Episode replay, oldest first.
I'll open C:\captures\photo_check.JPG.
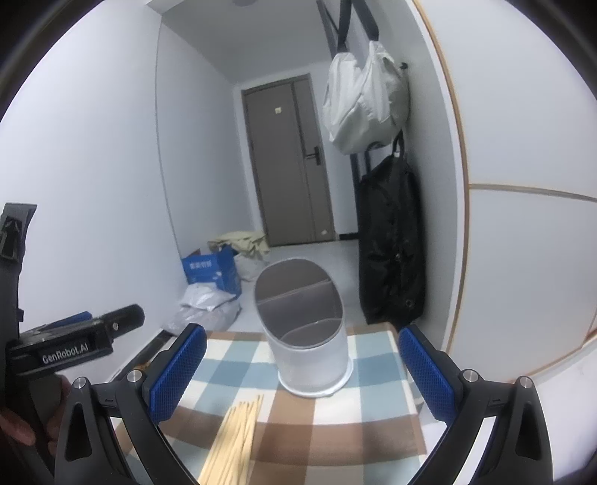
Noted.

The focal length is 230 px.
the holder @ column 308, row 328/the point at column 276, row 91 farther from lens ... point at column 276, row 91
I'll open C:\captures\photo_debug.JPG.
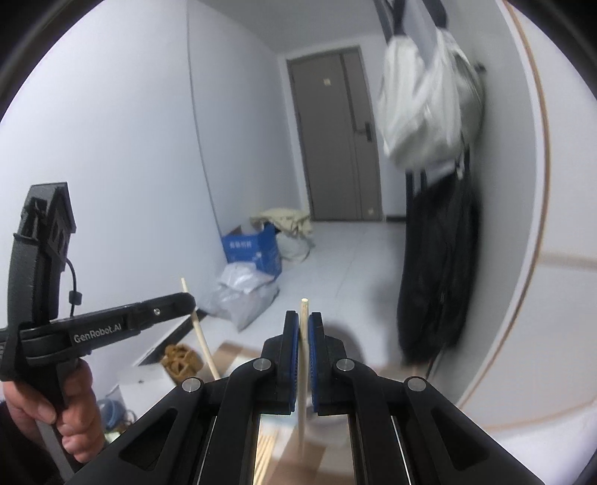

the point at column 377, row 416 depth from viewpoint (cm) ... 5.3
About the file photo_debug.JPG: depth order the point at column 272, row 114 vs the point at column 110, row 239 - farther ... point at column 272, row 114
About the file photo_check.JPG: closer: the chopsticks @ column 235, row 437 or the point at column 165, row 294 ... chopsticks @ column 235, row 437
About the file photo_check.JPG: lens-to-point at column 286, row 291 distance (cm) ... 30.6
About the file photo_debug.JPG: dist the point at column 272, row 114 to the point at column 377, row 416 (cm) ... 228.2
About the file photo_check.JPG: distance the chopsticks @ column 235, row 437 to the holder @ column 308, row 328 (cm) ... 17.4
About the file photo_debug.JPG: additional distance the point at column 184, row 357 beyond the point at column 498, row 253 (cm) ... 57.2
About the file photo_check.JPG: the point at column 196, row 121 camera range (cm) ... 146.3
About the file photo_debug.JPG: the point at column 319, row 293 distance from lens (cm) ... 132.0
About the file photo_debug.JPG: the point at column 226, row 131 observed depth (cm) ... 132.1
